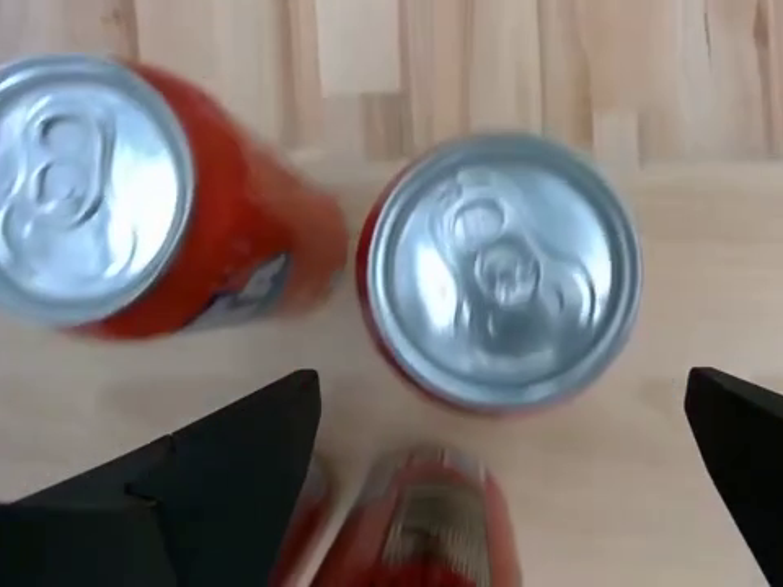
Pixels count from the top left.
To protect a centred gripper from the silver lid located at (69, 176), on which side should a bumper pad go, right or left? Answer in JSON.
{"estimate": "left"}
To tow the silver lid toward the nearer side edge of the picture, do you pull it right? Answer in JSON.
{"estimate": "no"}
